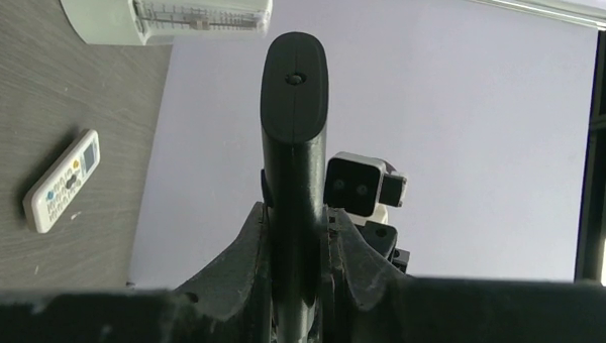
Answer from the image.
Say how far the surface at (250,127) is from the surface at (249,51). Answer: 15.9cm
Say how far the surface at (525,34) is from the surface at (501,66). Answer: 9.8cm
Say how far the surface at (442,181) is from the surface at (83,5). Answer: 73.7cm
